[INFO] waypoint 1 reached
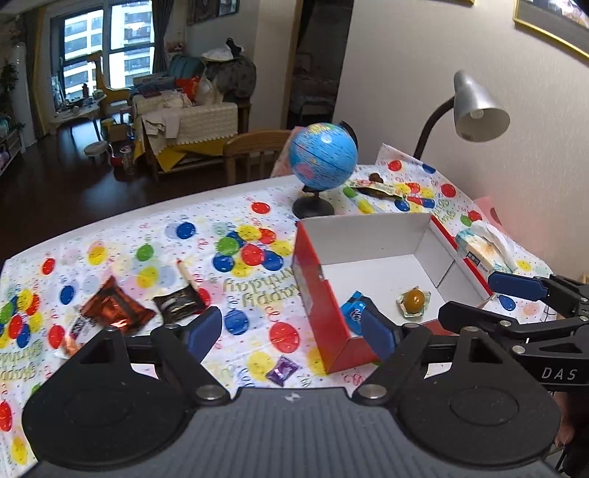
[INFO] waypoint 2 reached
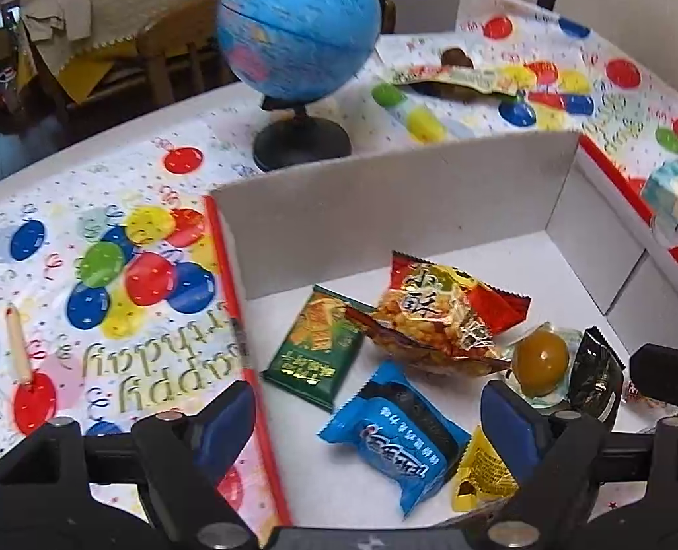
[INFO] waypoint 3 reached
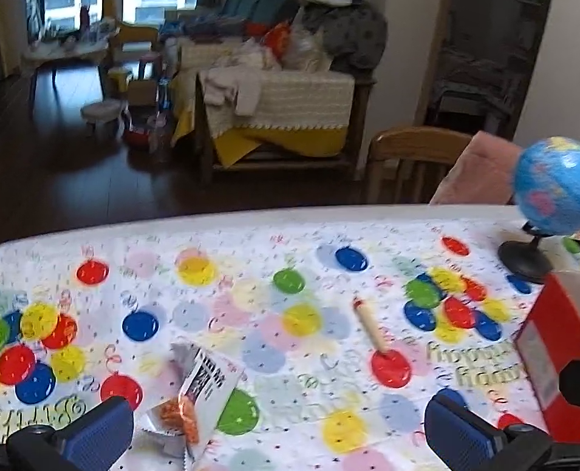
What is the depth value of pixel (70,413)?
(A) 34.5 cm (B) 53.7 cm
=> (A)
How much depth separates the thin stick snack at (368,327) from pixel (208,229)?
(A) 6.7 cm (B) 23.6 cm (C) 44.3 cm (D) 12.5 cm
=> (D)
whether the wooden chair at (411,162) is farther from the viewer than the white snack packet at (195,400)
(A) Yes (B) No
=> (A)
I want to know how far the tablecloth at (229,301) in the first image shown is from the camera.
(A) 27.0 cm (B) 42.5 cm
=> (B)
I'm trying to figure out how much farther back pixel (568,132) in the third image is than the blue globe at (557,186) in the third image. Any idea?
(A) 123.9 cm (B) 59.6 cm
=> (B)
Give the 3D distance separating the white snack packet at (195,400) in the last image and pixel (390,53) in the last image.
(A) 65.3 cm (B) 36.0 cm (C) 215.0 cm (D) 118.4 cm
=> (C)
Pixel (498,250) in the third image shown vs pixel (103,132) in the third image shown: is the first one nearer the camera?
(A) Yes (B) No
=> (A)
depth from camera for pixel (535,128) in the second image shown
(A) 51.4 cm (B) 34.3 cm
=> (A)
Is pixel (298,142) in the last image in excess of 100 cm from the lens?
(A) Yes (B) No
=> (A)
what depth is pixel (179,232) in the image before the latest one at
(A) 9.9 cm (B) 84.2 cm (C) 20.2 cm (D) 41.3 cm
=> (D)
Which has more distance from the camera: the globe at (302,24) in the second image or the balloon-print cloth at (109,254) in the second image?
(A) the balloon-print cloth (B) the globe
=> (A)
